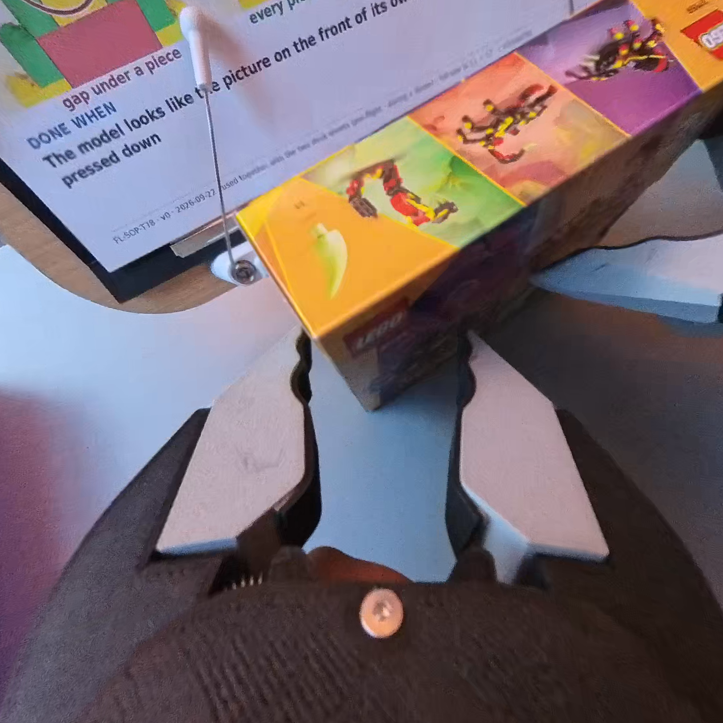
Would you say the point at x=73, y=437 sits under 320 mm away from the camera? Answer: yes
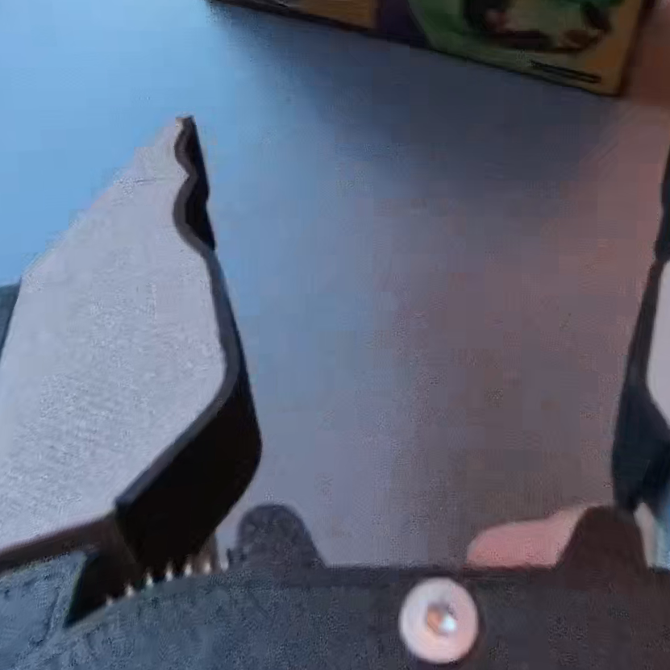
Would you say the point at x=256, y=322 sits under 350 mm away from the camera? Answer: yes
